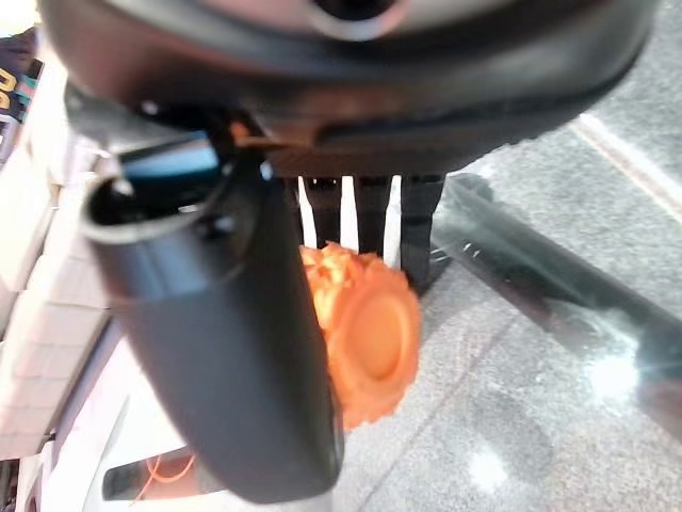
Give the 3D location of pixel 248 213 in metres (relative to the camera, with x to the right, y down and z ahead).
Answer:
(-0.014, -0.007, 0.047)

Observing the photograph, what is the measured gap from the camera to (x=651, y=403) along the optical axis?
10.6 cm

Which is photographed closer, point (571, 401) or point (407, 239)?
point (407, 239)

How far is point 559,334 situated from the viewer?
13.3cm

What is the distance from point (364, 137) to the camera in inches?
2.13

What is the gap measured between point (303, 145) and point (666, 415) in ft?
0.46

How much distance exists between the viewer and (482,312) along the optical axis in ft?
1.62

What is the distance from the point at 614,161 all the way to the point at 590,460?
38.5 cm

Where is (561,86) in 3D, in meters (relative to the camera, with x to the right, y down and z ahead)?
(0.033, -0.026, 0.048)

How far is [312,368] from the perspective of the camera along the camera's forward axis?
61 mm

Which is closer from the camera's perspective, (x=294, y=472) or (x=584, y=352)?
(x=294, y=472)

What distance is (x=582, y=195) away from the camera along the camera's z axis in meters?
0.45

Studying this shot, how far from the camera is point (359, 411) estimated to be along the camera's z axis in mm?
111

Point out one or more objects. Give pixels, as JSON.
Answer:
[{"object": "pineapple", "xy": [368, 336]}]

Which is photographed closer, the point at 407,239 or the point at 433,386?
the point at 407,239

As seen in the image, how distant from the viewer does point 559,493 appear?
0.39 meters

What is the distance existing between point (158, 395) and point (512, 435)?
50.8cm

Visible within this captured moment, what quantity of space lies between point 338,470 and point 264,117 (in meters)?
0.08
